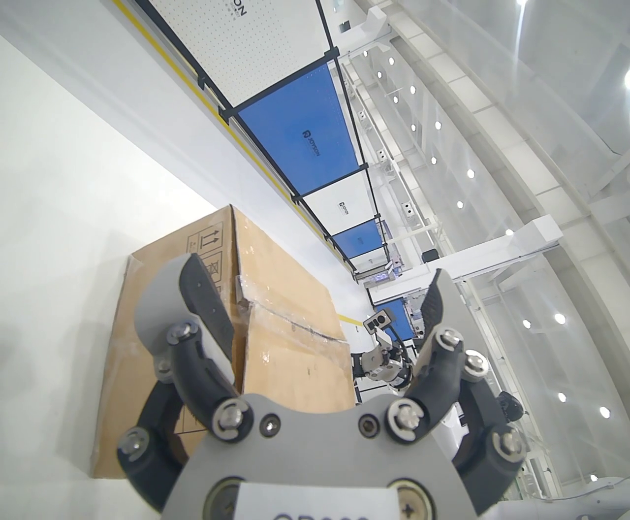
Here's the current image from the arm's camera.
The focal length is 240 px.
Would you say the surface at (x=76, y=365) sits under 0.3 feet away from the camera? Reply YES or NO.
NO
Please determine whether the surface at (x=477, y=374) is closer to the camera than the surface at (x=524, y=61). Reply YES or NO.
YES
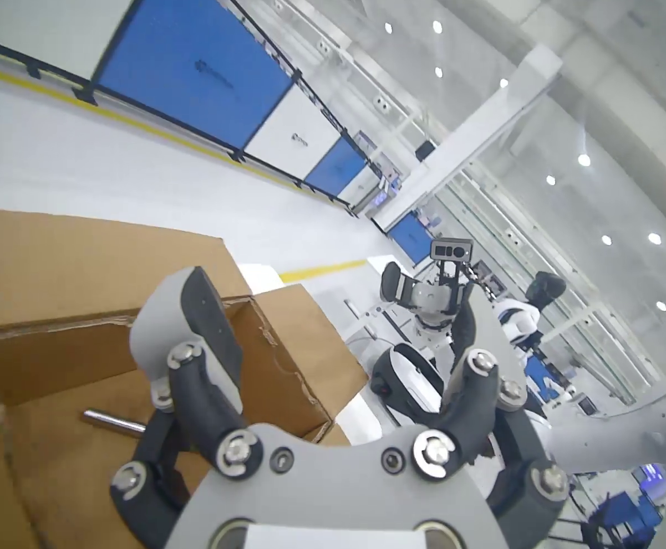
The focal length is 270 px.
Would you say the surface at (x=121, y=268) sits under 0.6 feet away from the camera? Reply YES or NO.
NO
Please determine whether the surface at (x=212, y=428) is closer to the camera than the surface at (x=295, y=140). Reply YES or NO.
YES
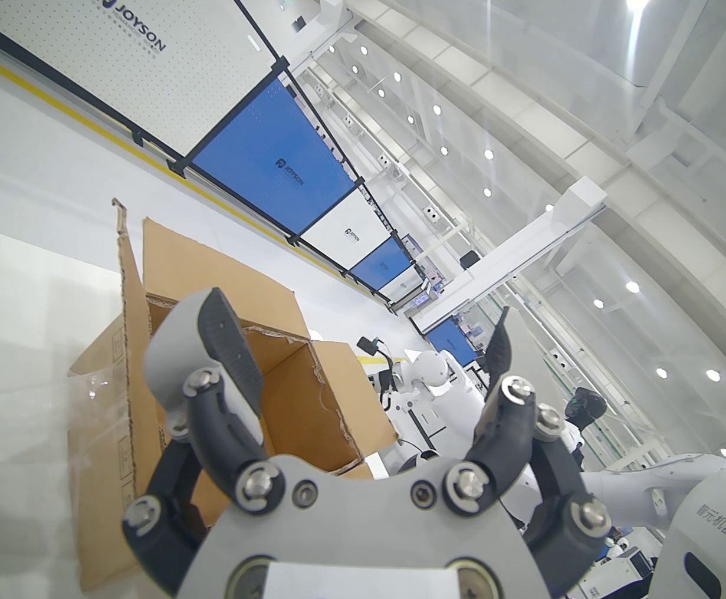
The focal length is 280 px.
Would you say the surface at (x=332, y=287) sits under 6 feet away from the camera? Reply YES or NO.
NO
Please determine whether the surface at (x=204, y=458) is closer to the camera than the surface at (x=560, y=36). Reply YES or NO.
YES
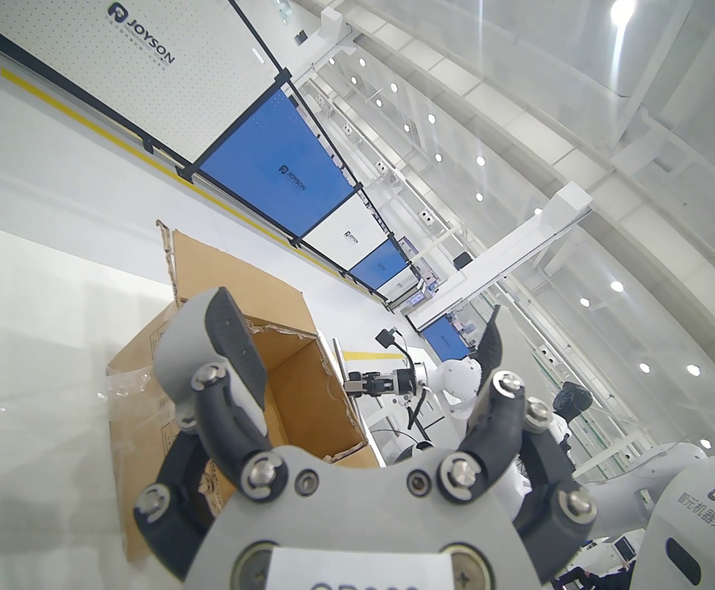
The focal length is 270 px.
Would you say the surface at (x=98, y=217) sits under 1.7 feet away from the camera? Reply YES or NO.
NO
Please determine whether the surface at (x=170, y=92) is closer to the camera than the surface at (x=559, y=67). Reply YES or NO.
YES
